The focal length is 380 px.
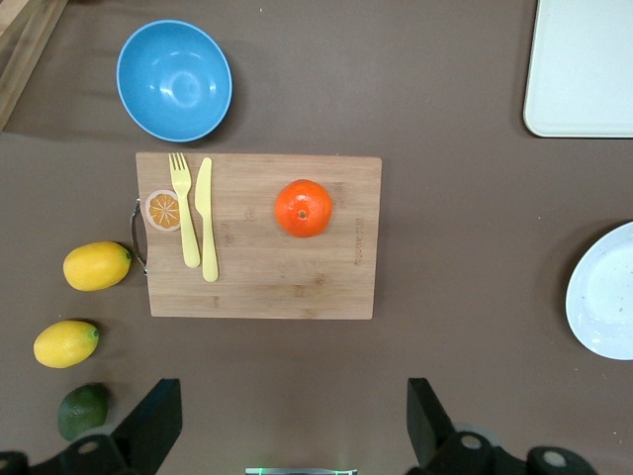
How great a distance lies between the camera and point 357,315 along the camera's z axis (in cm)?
57.6

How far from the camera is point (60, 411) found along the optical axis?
560 millimetres

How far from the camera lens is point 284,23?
486mm

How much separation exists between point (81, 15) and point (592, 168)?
2.344ft

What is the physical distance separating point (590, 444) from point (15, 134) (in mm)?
1015

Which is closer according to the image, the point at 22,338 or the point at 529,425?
the point at 22,338

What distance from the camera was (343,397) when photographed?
0.620 metres

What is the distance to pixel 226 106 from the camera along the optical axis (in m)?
0.464

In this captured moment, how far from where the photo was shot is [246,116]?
0.513 metres

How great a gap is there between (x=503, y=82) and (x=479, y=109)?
0.150ft

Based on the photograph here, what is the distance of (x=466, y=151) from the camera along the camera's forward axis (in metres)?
0.531

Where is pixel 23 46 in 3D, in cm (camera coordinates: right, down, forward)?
(-36.6, -24.1, 47.0)

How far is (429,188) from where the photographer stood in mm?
542

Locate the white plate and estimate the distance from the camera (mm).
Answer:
(605, 308), 584 mm

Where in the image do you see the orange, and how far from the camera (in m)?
[303,209], 0.479 m

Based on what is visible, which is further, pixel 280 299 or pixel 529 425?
pixel 529 425

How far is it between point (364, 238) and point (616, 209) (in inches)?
14.75

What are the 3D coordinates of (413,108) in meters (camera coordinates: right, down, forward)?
(0.127, -0.180, 0.515)

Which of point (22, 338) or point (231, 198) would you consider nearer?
point (231, 198)
